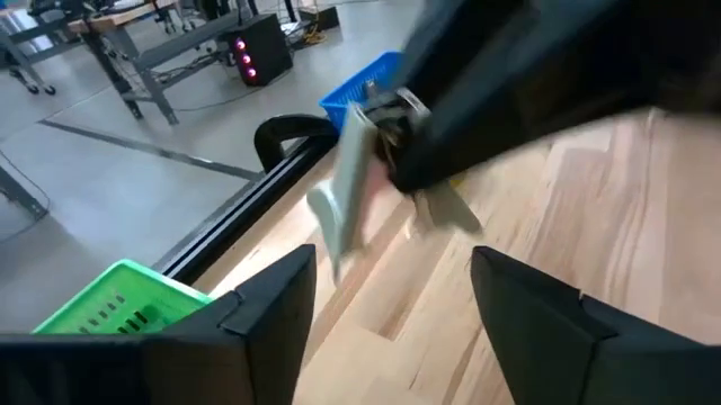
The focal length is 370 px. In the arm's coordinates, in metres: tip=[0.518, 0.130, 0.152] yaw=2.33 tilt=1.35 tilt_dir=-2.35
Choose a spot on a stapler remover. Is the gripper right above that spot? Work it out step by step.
Stapler remover: at (343, 192)
Spot straight below the gripper: (396, 269)
Offset right in the image ~ -0.011 m
Offset up in the image ~ 0.003 m
Image right, in the arm's axes = (cos(yaw), sin(yaw)) = (cos(2.33), sin(2.33)) = (-0.688, 0.725)
Image up, in the arm's axes = (-sin(yaw), cos(yaw)) = (-0.725, -0.688)
Move = offset right * image right + offset up * image up = -0.011 * (-0.688, 0.725) + 0.003 * (-0.725, -0.688) = (0.005, -0.010) m
Target = tip + move = (0.518, 0.130) + (0.005, -0.010) = (0.523, 0.120) m
Distance to move = sqrt(0.005**2 + (-0.010)**2) = 0.011 m
Lined up (within 0.02 m)? 0.011 < 0.02, so yes
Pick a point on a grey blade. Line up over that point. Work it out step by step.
Grey blade: at (337, 214)
Spot straight below the gripper: (396, 269)
Offset right in the image ~ -0.014 m
Offset up in the image ~ 0.003 m
Image right, in the arm's axes = (cos(yaw), sin(yaw)) = (cos(2.33), sin(2.33)) = (-0.688, 0.725)
Image up, in the arm's axes = (-sin(yaw), cos(yaw)) = (-0.725, -0.688)
Move = offset right * image right + offset up * image up = -0.014 * (-0.688, 0.725) + 0.003 * (-0.725, -0.688) = (0.007, -0.012) m
Target = tip + move = (0.518, 0.130) + (0.007, -0.012) = (0.525, 0.118) m
Distance to move = sqrt(0.007**2 + (-0.012)**2) = 0.014 m
Already lined up (within 0.02 m)? 0.014 < 0.02, so yes
